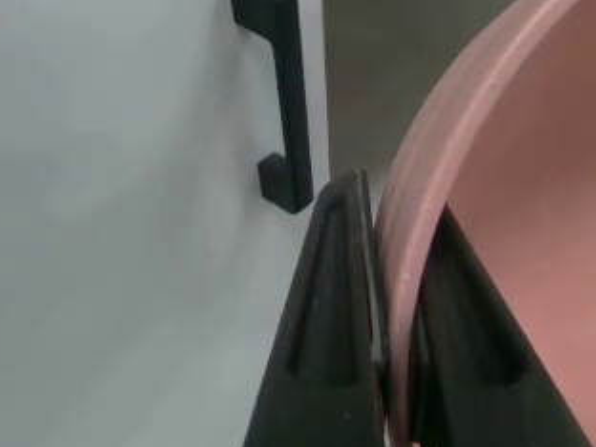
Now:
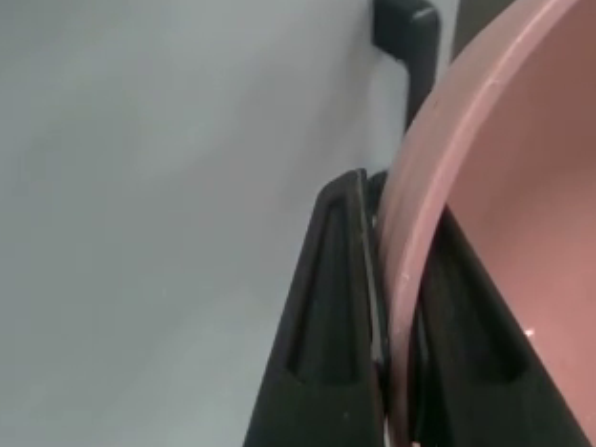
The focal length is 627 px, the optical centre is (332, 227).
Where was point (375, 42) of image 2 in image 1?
[236, 20]
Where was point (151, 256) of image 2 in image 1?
[36, 255]
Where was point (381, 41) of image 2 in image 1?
[241, 18]
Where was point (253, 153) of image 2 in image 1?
[129, 140]
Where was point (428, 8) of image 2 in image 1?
out of view
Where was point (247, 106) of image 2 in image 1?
[114, 91]
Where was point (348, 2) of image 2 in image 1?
out of view
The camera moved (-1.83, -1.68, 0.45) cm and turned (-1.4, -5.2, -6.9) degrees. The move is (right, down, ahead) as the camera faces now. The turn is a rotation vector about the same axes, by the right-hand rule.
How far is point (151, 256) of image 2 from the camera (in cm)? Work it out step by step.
Same point in image 1: (36, 255)
Lens distortion: small
With the camera's turn undone = (36, 255) rotated by (1.4, 5.2, 6.9) degrees = (103, 208)
Parallax in x = 103 - 151 = -48 px
Pixels from centre = 103 - 332 = -229 px
Depth = (focal length * move right - pixels from centre * move ahead) / parallax = (627 * (-1.83) - (-229) * 0.45) / (-48) = (-1147.41 - (-103.05)) / (-48) = -1044.36 / (-48) = 21.8 cm
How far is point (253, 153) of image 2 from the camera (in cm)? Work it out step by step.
Same point in image 1: (129, 140)
Lens distortion: small
With the camera's turn undone = (129, 140) rotated by (1.4, 5.2, 6.9) degrees = (202, 107)
Parallax in x = 202 - 253 = -51 px
Pixels from centre = 202 - 332 = -130 px
Depth = (focal length * move right - pixels from centre * move ahead) / parallax = (627 * (-1.83) - (-130) * 0.45) / (-51) = (-1147.41 - (-58.5)) / (-51) = -1088.91 / (-51) = 21.4 cm
